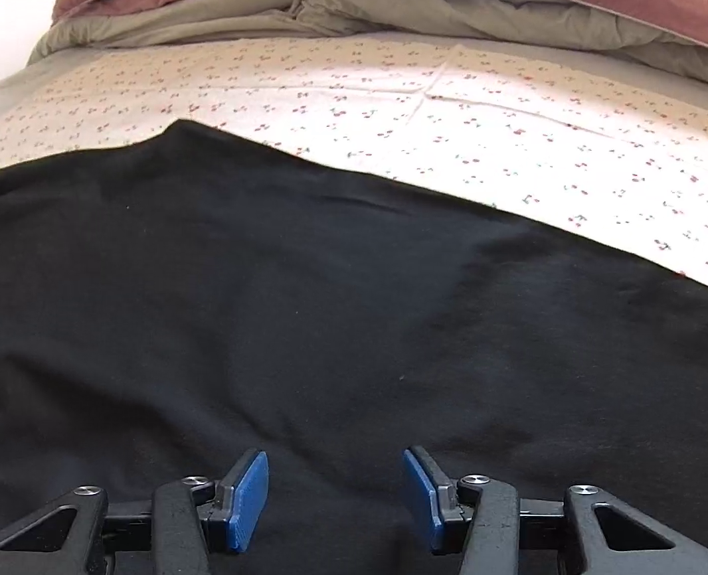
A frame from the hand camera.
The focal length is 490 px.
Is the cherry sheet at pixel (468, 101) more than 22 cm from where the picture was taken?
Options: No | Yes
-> Yes
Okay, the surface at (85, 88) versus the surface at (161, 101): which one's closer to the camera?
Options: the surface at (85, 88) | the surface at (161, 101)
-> the surface at (161, 101)
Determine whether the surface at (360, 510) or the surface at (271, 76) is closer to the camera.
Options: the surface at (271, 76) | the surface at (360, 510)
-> the surface at (360, 510)
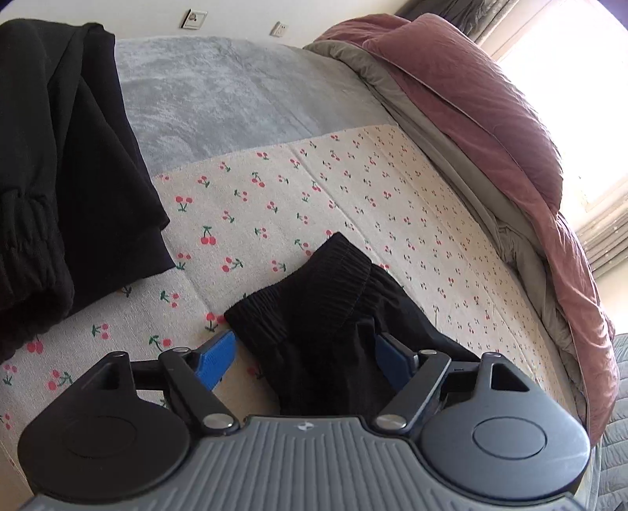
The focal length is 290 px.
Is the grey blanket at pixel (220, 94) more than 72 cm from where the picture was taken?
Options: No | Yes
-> No
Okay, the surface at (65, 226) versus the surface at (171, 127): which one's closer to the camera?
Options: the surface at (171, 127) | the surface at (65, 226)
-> the surface at (65, 226)
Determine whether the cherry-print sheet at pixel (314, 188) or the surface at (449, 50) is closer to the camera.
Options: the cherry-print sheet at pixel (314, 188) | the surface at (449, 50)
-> the cherry-print sheet at pixel (314, 188)
